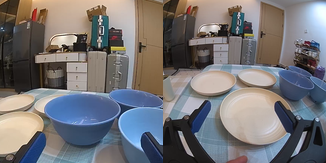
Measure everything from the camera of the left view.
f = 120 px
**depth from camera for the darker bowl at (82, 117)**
1.1 feet.

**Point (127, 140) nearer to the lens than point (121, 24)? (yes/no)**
Yes.

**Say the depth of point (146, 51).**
7.6 feet.

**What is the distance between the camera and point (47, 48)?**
7.6 feet.

